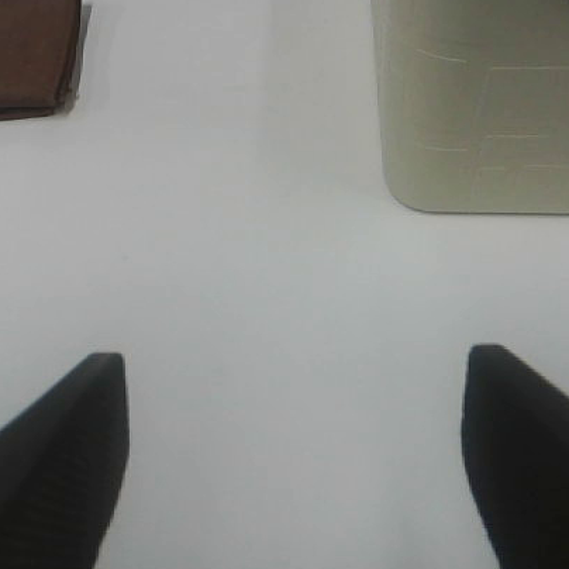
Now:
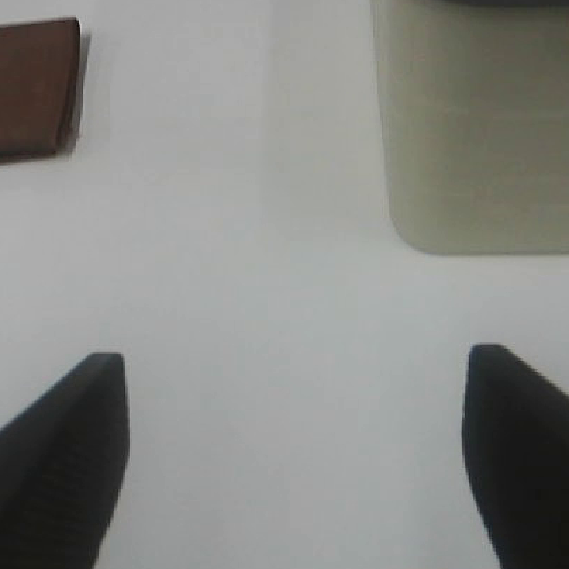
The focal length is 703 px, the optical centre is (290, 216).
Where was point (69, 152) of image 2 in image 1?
[67, 111]
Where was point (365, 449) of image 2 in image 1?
[355, 397]
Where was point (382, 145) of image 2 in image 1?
[377, 115]
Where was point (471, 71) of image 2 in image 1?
[470, 20]
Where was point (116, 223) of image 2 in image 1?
[113, 180]
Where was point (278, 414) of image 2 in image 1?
[270, 362]
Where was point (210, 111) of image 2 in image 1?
[208, 79]
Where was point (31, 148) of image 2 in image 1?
[30, 106]
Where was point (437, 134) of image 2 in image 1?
[434, 88]
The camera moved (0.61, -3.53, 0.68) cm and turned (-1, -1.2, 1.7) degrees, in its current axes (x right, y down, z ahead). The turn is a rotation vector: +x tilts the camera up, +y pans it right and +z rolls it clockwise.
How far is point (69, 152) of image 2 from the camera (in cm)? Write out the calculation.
In image 1: (67, 111)
Lens distortion: small
Without the rotation = (67, 111) rotated by (1, 1.2, -1.7) degrees = (79, 106)
Disparity in y = 106 - 152 = -46 px
Pixels from centre = 106 - 216 = -110 px
Depth = (focal length * move down - pixels from centre * move ahead) / disparity = (703 * (-3.53) - (-110) * 0.68) / (-46) = (-2481.59 - (-74.8)) / (-46) = -2406.79 / (-46) = 52.3 cm
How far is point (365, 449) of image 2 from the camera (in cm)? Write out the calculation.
In image 1: (355, 397)
Lens distortion: small
Without the rotation = (355, 397) rotated by (1, 1.2, -1.7) degrees = (375, 382)
Disparity in y = 382 - 449 = -67 px
Pixels from centre = 382 - 216 = 166 px
Depth = (focal length * move down - pixels from centre * move ahead) / disparity = (703 * (-3.53) - 166 * 0.68) / (-67) = (-2481.59 - 112.88) / (-67) = -2594.47 / (-67) = 38.7 cm
